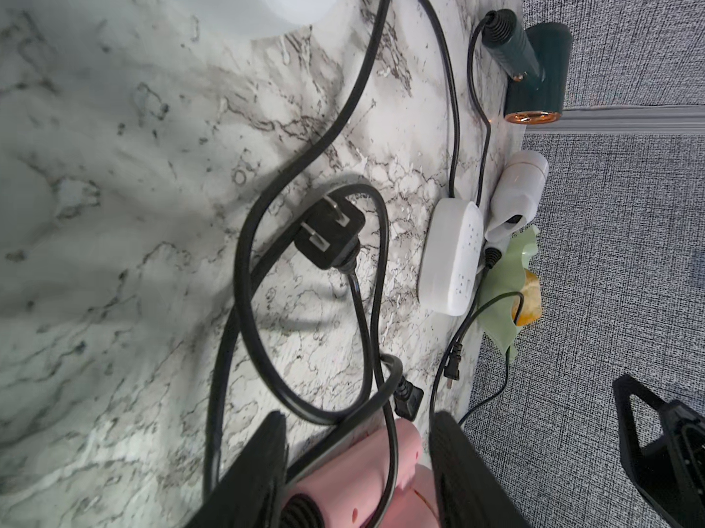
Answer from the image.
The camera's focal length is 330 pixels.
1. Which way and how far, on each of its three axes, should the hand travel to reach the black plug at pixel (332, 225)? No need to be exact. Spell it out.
left: one centimetre, then up: three centimetres, then forward: six centimetres
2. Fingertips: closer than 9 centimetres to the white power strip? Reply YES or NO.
NO
